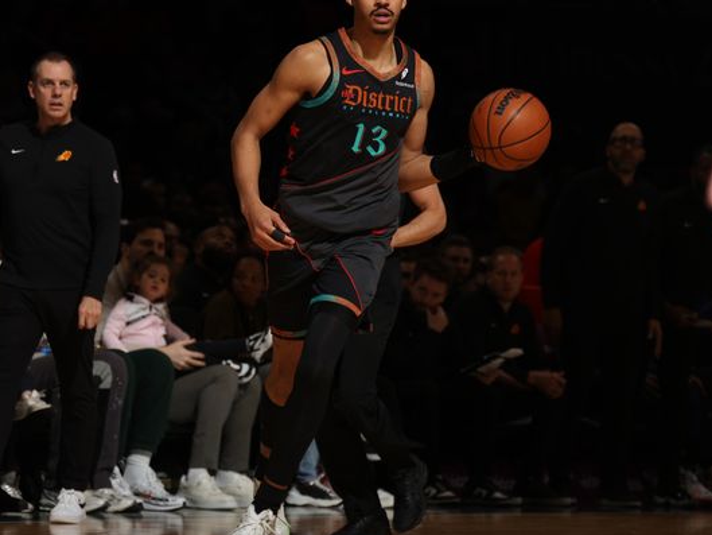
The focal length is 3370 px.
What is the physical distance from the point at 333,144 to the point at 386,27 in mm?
402

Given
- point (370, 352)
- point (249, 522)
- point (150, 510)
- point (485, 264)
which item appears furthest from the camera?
point (485, 264)

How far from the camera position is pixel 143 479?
1466 centimetres

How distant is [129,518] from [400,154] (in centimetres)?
324

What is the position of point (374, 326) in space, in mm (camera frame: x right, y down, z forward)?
(64, 200, 11363)

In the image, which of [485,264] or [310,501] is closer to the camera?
[310,501]

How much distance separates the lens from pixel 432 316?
16.9m

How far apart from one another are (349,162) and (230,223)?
7.18m

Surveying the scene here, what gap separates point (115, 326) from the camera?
1533 centimetres

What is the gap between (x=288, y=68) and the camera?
10.4m

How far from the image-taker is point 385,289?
457 inches

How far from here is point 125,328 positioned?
50.5 ft

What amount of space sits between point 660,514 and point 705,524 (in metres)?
1.31

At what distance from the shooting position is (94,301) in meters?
13.0

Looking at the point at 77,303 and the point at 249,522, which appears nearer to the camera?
the point at 249,522

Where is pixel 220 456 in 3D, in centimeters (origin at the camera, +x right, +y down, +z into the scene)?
(-64, 88, 1577)

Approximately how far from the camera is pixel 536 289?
1941cm

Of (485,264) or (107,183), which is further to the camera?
(485,264)

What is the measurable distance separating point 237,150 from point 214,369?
514 centimetres

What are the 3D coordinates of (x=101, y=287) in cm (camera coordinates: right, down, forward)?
(-98, 8, 1303)

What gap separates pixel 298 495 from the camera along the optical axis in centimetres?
1576

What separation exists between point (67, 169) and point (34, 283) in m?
0.51

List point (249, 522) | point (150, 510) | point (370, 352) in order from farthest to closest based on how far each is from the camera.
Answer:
point (150, 510), point (370, 352), point (249, 522)
